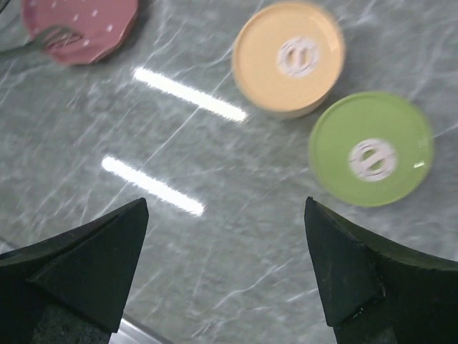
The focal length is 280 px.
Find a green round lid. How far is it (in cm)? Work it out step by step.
Position in the image: (371, 147)
Edges: (322, 182), (422, 114)
Span in the image = √((422 − 322)² + (182 − 114)²) = 121 px
Actual span ≈ 11.4 cm
Depth = focal length × actual span ÷ span in the image = 280 × 11.4 ÷ 121 = 26.4 cm
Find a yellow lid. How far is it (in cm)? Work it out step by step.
Position in the image: (288, 56)
Edges: (232, 56), (343, 56)
Span in the image = 343 − 232 = 111 px
Actual span ≈ 11.5 cm
Depth = focal length × actual span ÷ span in the image = 280 × 11.5 ÷ 111 = 29.0 cm
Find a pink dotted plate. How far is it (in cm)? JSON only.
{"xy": [104, 21], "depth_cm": 40.8}
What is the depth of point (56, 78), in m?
0.44
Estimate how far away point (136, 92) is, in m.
0.41
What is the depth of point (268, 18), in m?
0.30
